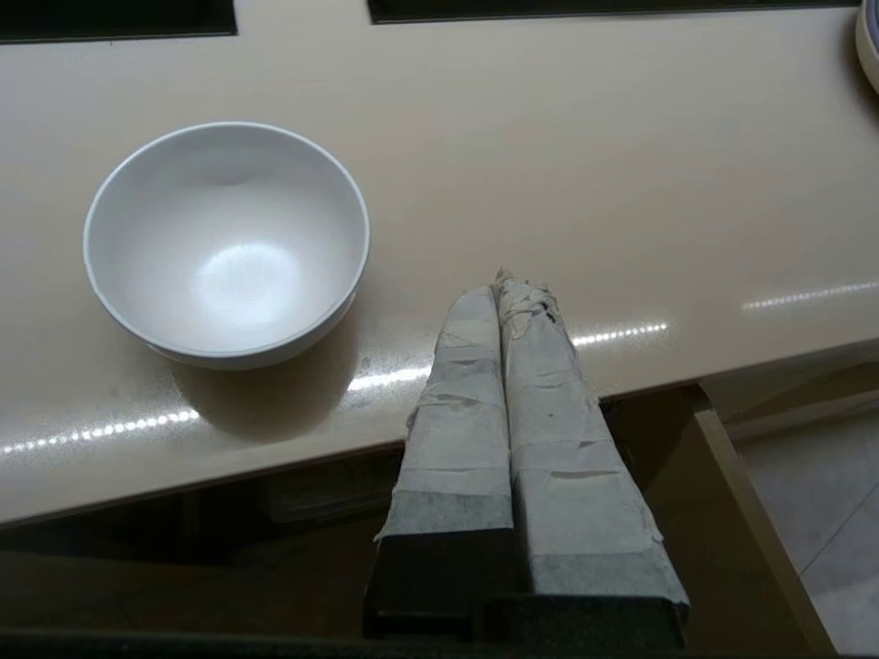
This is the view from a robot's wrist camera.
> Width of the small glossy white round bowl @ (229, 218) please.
About 115 mm
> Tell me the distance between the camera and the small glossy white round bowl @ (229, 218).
About 294 mm
